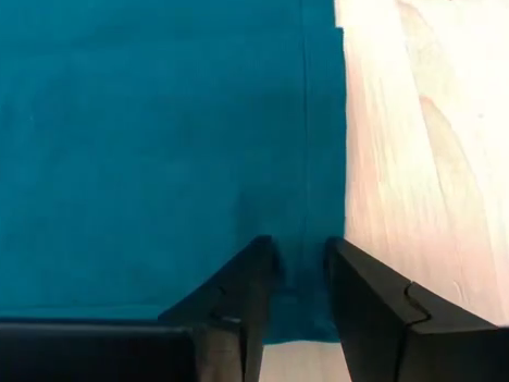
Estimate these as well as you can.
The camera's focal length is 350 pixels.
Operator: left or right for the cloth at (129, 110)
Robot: left
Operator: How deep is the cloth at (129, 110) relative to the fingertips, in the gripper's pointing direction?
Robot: 0.02 metres
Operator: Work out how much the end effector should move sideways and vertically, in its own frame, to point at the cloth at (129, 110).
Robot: left 0.05 metres / up 0.04 metres
